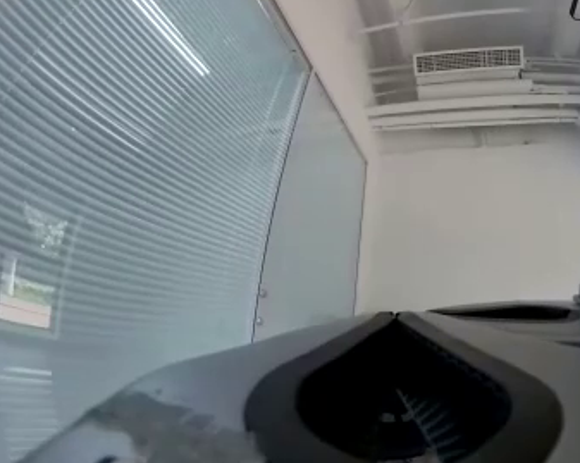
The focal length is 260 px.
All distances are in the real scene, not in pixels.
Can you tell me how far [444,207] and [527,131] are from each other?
118.9 centimetres

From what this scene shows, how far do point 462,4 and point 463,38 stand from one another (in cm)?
32.6

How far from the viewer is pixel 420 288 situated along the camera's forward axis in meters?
1.876

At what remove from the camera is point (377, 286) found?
2.034 metres

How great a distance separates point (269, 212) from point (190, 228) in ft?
1.242

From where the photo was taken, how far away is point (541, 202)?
148.8cm

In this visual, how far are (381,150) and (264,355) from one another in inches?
96.24

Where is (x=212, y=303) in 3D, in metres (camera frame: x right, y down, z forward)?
(-0.253, 0.233, 0.892)

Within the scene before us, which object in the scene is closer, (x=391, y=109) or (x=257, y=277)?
(x=257, y=277)

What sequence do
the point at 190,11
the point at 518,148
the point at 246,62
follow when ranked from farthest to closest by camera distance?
the point at 518,148 → the point at 246,62 → the point at 190,11

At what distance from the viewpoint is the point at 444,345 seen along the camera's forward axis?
69mm

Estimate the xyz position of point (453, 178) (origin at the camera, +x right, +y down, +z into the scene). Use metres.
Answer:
(1.379, -0.428, 1.889)

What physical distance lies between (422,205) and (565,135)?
167.7 cm

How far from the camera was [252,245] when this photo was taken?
104.3 centimetres

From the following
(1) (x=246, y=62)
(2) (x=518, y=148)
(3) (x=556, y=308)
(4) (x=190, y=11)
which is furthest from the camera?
(2) (x=518, y=148)

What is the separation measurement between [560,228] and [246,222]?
2333 mm

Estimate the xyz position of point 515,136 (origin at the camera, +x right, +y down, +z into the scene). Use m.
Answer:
(2.032, -0.825, 1.665)

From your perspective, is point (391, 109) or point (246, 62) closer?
point (246, 62)

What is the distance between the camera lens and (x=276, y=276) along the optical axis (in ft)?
3.846

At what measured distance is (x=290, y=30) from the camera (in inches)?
40.45

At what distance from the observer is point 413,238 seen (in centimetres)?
196.4

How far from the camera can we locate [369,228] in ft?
6.956

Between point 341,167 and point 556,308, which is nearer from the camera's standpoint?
point 556,308
